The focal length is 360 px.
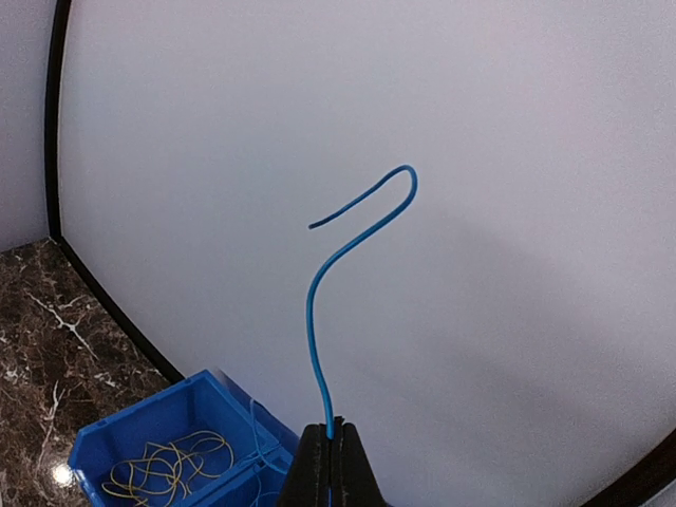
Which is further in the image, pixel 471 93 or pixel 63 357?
pixel 63 357

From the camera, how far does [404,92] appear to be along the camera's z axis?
0.265 m

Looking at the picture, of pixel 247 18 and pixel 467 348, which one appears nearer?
pixel 467 348

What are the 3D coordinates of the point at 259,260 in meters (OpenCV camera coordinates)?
(-0.076, 0.006, 0.398)

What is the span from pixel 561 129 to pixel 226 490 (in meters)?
0.466

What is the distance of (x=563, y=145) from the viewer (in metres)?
0.212

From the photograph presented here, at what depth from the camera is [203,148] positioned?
40.1 centimetres

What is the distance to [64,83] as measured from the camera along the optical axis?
610 millimetres

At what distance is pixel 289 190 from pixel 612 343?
1.062ft

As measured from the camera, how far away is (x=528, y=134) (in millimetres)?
224

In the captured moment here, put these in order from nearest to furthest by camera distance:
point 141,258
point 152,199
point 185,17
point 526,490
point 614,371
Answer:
point 614,371, point 526,490, point 185,17, point 152,199, point 141,258

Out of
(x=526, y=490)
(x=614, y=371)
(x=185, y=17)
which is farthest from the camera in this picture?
(x=185, y=17)

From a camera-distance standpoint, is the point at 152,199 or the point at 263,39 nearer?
the point at 263,39

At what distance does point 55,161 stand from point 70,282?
12.80 inches

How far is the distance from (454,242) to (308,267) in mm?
149

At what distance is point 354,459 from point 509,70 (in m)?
0.262

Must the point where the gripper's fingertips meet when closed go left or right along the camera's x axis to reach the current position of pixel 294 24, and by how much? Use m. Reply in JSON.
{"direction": "left", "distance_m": 0.032}

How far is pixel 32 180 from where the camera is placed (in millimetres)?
699

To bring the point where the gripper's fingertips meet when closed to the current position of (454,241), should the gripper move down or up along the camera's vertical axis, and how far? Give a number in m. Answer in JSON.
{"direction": "up", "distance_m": 0.062}

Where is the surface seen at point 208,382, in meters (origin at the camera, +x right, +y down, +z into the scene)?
(-0.164, 0.176, 0.459)

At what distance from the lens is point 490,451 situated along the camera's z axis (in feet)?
1.006

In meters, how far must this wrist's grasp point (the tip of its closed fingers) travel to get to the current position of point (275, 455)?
0.364

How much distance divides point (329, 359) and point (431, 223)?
18.9cm

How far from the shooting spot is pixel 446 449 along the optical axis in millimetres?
333

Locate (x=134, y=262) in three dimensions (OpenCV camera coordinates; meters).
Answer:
(-0.336, 0.014, 0.570)

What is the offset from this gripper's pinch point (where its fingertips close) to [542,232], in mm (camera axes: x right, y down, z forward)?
(160, -68, 145)

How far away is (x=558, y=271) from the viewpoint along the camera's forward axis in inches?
9.39
